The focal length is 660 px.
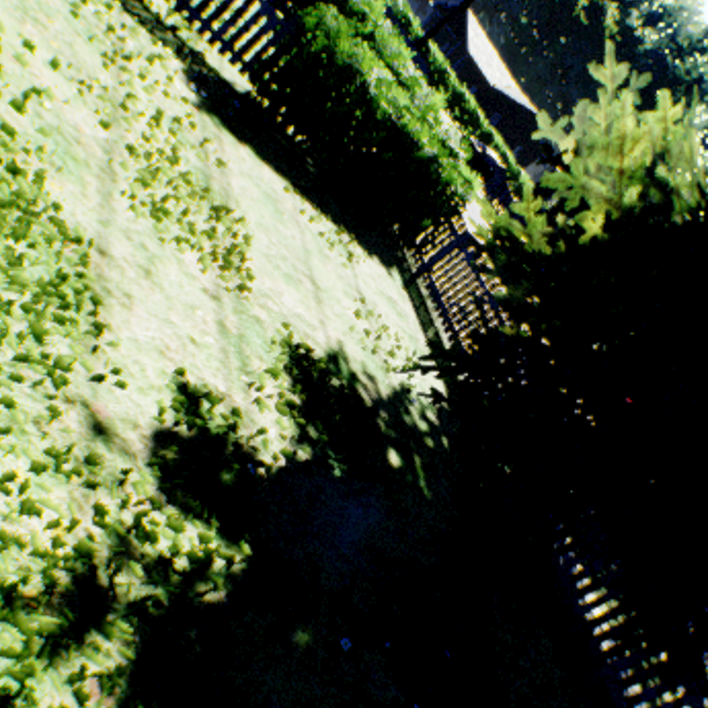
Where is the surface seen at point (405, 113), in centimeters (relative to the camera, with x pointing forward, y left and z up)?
(1068, -85, 383)

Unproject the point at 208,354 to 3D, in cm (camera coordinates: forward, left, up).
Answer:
(530, 113, -1)

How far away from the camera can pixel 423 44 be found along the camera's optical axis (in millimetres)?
50578

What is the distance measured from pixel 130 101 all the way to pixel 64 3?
125 centimetres

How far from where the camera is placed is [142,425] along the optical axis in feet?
13.9

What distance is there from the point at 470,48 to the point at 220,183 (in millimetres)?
61529

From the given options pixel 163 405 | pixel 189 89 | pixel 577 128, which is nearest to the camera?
pixel 163 405

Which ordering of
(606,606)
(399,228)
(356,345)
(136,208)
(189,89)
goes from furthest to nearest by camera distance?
(399,228)
(606,606)
(189,89)
(356,345)
(136,208)

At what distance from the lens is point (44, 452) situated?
11.5ft

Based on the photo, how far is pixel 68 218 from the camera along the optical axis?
16.2 ft

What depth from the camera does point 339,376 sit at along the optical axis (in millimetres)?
6880

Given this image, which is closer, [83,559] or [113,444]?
[83,559]

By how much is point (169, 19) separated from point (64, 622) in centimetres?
894

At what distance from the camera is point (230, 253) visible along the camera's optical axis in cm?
663

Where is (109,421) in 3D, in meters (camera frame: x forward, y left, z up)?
(4.03, 1.43, -0.41)

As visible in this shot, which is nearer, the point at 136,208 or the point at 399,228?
the point at 136,208

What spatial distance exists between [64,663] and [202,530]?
1213 mm

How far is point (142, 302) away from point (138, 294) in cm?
7

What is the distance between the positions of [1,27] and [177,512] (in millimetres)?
4424

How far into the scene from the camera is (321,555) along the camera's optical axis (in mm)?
4840

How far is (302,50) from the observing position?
966 centimetres

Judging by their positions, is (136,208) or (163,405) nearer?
(163,405)

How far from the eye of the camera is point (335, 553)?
16.4ft
